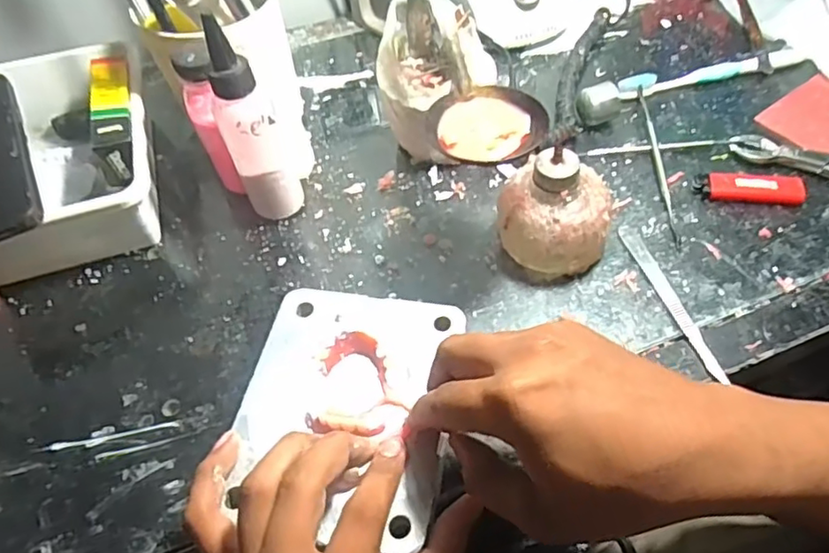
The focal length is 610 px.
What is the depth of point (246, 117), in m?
0.385
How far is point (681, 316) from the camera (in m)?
0.405
